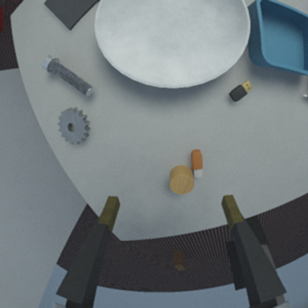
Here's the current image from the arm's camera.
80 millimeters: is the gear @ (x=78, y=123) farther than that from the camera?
yep
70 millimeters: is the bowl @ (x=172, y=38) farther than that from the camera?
yep
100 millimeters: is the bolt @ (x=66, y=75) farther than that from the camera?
yep
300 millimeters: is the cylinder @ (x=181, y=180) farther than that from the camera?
nope
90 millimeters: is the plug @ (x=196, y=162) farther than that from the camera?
yep
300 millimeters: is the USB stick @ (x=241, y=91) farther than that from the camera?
nope
